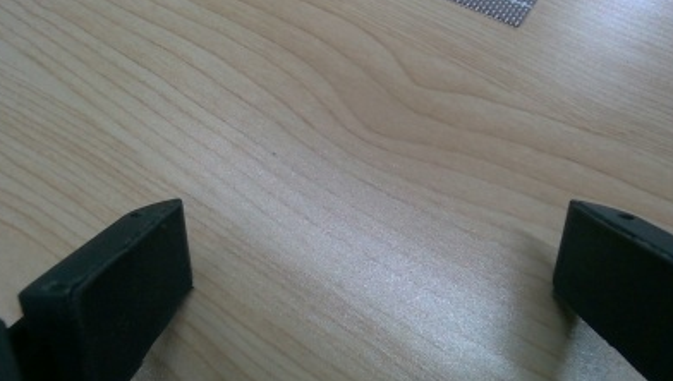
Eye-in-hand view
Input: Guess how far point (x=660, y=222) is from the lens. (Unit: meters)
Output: Somewhere near 0.103 m.
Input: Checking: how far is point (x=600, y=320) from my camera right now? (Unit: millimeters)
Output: Its depth is about 73 mm.
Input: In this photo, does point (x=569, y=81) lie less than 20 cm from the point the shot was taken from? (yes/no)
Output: Yes.
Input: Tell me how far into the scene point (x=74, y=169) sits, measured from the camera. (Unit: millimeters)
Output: About 111 mm from the camera.
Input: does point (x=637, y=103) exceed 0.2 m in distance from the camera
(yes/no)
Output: No.
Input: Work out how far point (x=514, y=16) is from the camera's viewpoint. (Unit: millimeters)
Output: About 140 mm.
